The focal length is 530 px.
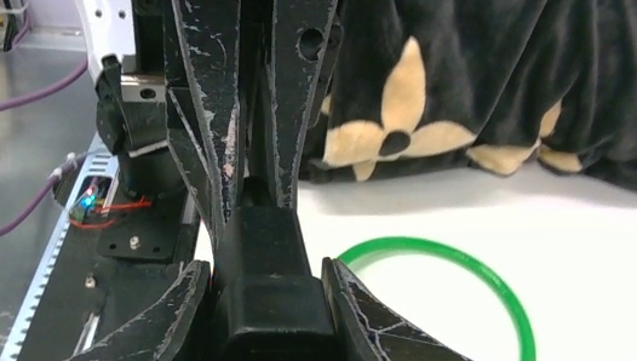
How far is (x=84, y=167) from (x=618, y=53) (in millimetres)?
536

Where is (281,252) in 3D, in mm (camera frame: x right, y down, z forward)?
(-8, 16, 115)

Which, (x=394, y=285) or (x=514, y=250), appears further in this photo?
(x=514, y=250)

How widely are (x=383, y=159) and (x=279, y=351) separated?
1.426ft

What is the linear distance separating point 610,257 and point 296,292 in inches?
20.56

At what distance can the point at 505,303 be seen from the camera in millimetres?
475

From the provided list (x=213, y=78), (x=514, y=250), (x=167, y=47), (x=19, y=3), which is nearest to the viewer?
(x=213, y=78)

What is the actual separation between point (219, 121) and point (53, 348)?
1.087 feet

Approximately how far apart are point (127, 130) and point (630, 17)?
46.1 cm

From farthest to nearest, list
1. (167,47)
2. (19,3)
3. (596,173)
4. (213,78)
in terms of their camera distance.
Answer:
1. (19,3)
2. (596,173)
3. (167,47)
4. (213,78)

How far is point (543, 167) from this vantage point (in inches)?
24.62

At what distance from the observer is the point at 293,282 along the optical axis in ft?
0.352

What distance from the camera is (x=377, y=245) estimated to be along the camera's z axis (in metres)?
0.498

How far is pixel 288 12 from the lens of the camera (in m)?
0.148

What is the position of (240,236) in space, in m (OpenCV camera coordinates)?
(-0.018, 0.013, 0.118)

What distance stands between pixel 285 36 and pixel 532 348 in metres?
0.386

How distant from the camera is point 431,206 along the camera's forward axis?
21.92 inches

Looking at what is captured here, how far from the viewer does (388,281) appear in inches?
18.88

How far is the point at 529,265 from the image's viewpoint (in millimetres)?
513

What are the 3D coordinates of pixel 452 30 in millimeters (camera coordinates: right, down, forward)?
(119, -134, 491)

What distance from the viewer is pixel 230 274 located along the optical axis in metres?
0.112

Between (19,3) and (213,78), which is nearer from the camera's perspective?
(213,78)

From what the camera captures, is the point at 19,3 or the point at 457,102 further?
the point at 19,3
